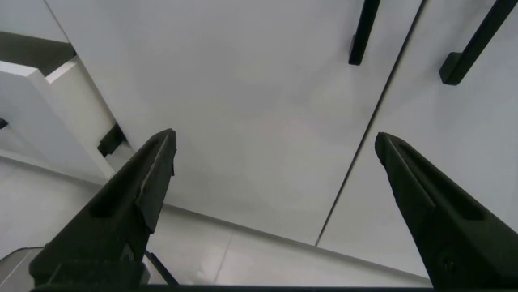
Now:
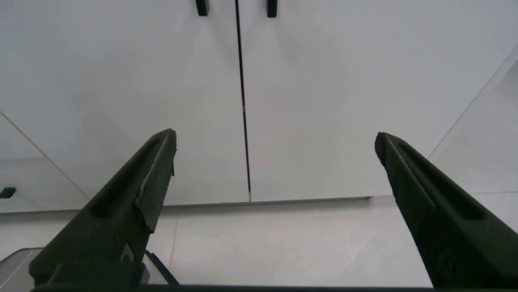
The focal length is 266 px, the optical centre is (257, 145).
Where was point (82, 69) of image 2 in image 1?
[194, 91]
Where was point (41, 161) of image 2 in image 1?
[128, 154]
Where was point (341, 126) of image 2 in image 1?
hidden
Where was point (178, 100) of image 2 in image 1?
[279, 142]
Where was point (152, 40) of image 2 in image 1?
[277, 82]
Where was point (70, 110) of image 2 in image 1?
[168, 123]
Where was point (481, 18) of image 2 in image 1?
out of view
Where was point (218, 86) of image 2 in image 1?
[331, 142]
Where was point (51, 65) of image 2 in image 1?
[166, 81]
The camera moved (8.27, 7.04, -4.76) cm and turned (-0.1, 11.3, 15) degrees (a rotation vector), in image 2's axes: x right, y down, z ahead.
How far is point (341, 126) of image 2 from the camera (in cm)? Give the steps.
Same point in image 1: hidden, so can't triangulate
Depth by eye ≈ 45.4 cm
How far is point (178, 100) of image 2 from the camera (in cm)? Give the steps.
Same point in image 1: (279, 142)
Lens distortion: small
With the camera's turn undone = (279, 142) rotated by (0.1, -11.3, -15) degrees = (225, 143)
Disparity in x = 225 - 178 = 47 px
Pixels from centre = 225 - 257 = -32 px
Depth = (focal length * move right - pixels from centre * move ahead) / disparity = (266 * 8.27 - (-32) * (-4.76)) / 47 = (2199.82 - 152.32) / 47 = 2047.5 / 47 = 43.6 cm
